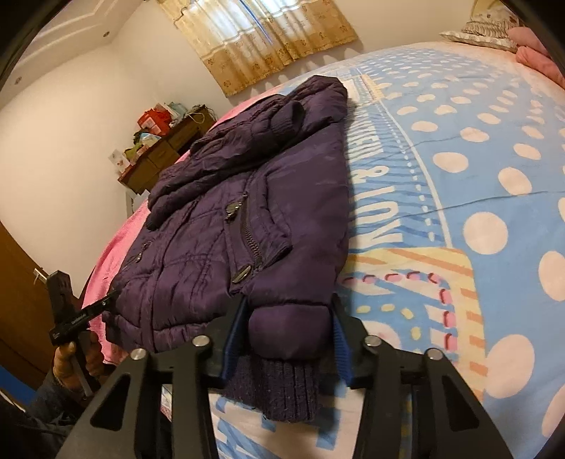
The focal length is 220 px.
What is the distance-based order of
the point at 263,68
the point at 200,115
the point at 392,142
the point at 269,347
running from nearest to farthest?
the point at 269,347, the point at 392,142, the point at 263,68, the point at 200,115

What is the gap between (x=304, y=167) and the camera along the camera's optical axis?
0.202 meters

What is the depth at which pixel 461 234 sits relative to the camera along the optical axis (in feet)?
0.347

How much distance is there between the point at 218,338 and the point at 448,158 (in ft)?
0.716

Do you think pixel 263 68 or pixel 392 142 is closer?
pixel 392 142

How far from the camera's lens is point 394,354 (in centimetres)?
6.5

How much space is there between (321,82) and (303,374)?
15.97 inches

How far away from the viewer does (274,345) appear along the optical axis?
0.096 meters

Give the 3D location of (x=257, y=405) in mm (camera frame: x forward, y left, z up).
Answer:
(93, 15, -88)

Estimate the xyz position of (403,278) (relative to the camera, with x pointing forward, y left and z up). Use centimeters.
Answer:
(11.2, -6.8, -2.0)

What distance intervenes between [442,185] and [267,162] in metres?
0.200

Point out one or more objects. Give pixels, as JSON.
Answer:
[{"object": "blue polka-dot sheet", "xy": [477, 219]}]

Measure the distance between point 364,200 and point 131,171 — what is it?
208.2cm

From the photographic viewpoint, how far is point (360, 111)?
276mm

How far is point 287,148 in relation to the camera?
0.261 metres

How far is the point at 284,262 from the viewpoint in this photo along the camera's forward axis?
0.125 m

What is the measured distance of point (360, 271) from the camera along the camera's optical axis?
13.0 cm

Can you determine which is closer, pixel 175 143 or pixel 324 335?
pixel 324 335
